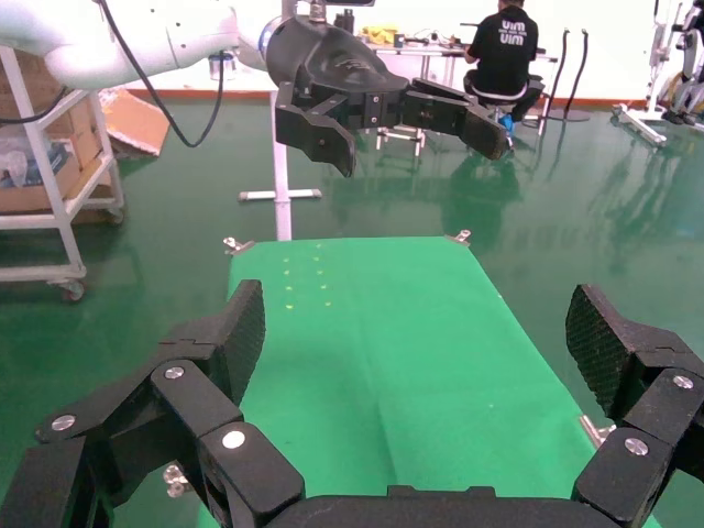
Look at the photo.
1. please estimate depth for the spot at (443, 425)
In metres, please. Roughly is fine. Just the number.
0.79
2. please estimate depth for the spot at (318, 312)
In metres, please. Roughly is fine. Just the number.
1.06
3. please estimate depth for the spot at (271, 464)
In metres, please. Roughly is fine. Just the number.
0.08
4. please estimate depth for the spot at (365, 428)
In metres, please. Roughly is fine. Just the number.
0.79
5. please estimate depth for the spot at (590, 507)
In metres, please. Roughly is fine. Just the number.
0.07
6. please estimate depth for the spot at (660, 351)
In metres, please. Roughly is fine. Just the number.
0.11
